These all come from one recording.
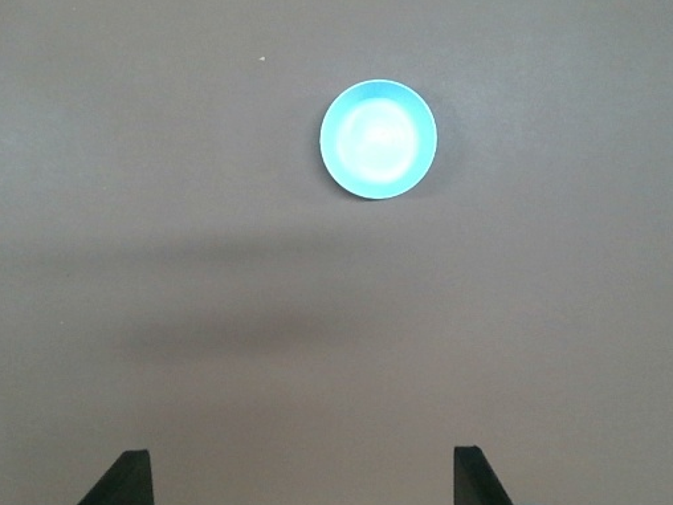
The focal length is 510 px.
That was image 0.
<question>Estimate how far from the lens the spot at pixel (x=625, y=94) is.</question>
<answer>556 mm</answer>
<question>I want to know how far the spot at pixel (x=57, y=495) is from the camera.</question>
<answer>654 mm</answer>
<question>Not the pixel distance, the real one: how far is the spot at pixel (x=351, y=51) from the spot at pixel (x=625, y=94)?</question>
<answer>301 mm</answer>
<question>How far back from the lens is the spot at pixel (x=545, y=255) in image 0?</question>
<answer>585 mm</answer>
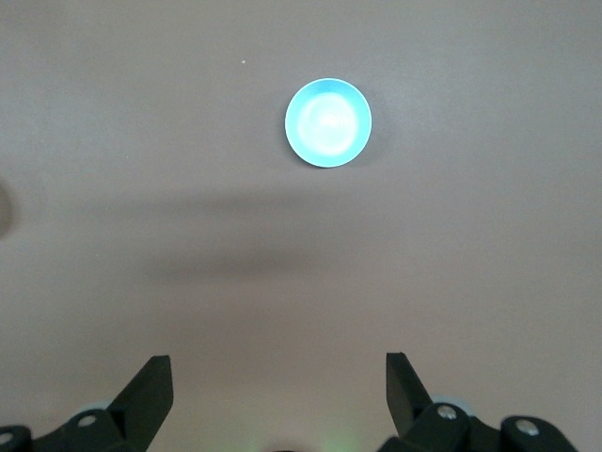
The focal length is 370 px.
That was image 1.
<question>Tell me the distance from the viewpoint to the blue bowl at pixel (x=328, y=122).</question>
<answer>542 mm</answer>
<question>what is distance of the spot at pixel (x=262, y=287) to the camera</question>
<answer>604 mm</answer>
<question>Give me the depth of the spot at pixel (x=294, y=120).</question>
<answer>538 mm</answer>
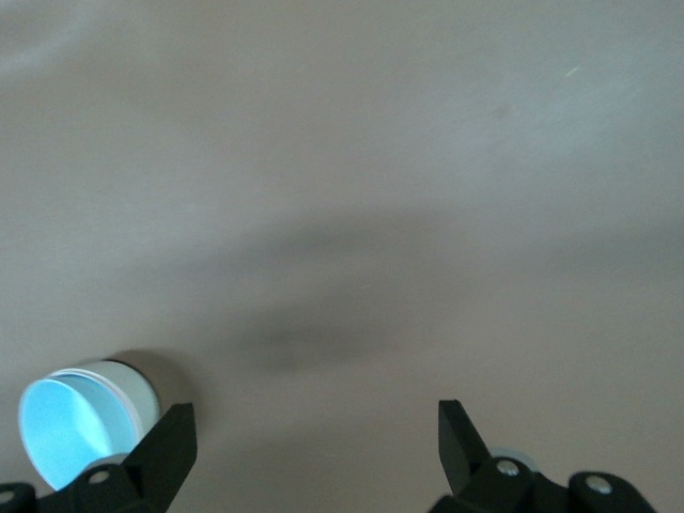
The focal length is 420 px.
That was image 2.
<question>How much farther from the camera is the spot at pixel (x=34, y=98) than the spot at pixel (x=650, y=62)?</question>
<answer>100 mm</answer>
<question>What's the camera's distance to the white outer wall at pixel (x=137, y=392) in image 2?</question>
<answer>407 mm</answer>
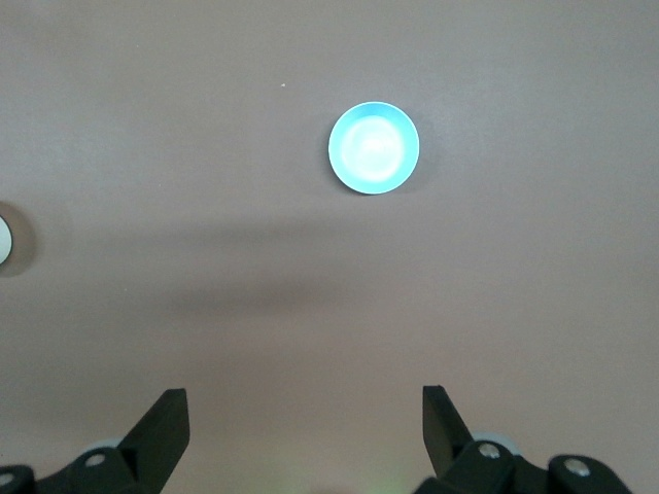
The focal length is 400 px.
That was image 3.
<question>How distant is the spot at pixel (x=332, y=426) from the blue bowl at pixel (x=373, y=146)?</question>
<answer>447 mm</answer>
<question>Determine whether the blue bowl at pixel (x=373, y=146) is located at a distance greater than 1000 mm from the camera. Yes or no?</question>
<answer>no</answer>
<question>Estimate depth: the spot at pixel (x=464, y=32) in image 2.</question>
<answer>321 mm</answer>
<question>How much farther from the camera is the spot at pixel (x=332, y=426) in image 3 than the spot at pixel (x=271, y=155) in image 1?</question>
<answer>85 mm</answer>
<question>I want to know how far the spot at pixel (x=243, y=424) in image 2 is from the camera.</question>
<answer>413 mm</answer>
